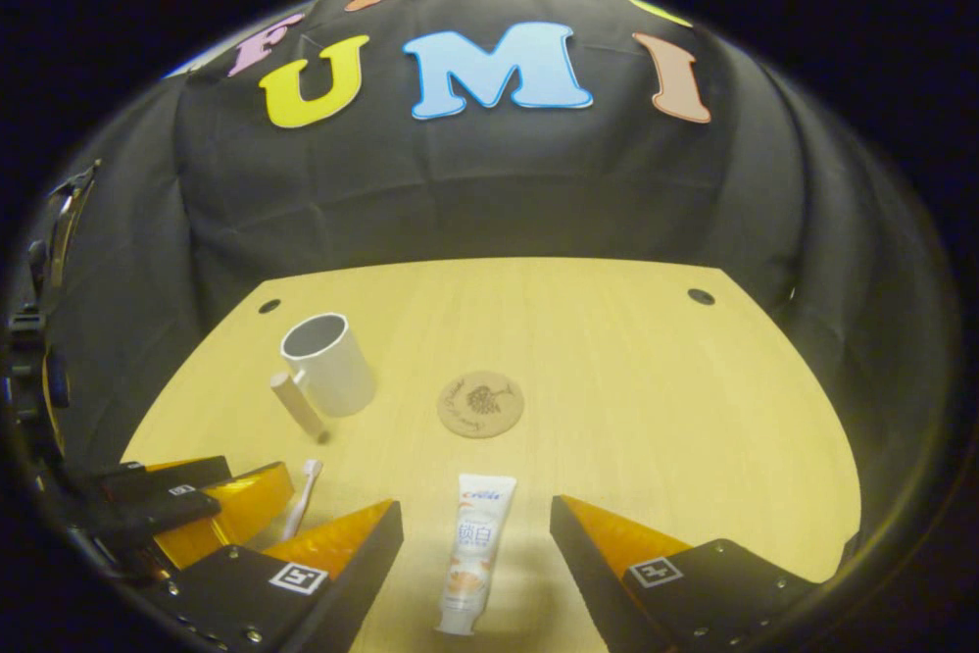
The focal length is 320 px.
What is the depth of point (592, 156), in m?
0.461
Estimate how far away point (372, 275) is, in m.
0.616
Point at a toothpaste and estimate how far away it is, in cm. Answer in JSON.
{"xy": [485, 488], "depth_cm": 22.5}
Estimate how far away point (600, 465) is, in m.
0.248
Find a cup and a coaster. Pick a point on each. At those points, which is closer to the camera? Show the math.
Cup: at (328, 380), depth ≈ 27.1 cm
Coaster: at (480, 398), depth ≈ 32.2 cm
Comparison: 27.1 < 32.2
Closer: cup
